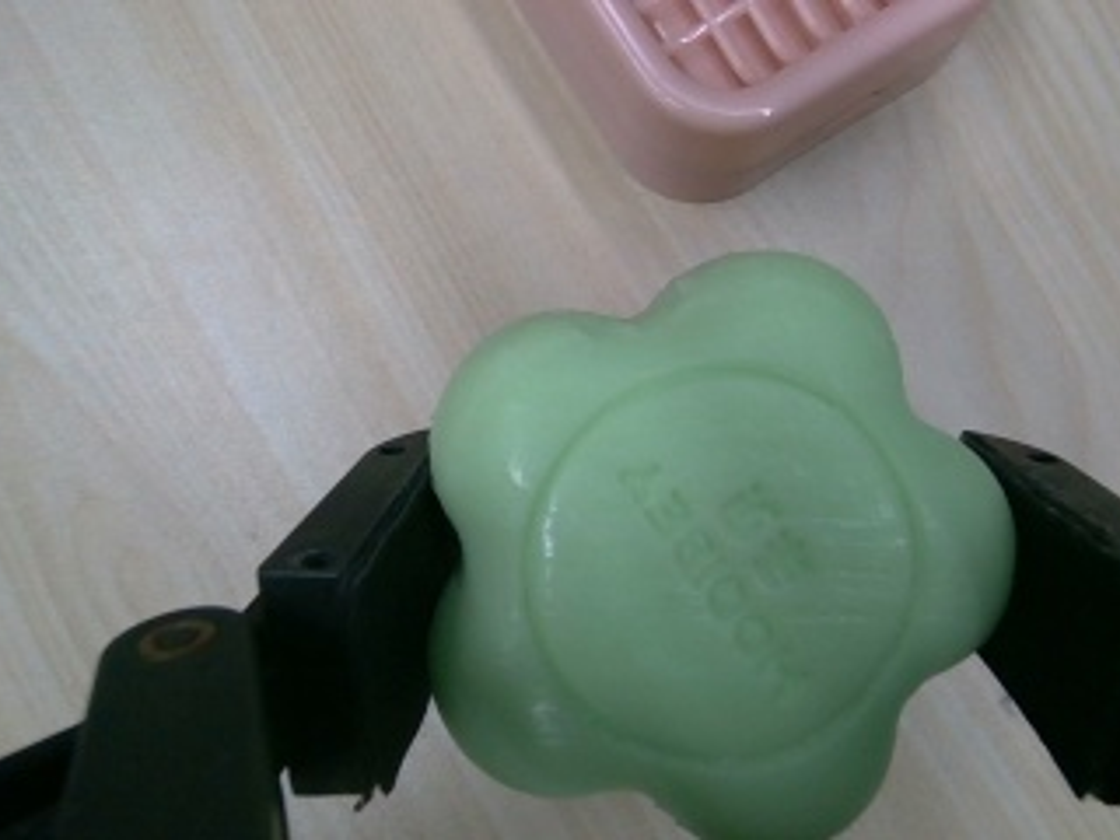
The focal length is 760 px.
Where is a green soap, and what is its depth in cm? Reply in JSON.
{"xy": [736, 533], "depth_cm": 6.8}
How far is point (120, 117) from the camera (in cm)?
15.4
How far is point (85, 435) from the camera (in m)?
0.15
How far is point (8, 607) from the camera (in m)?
0.15
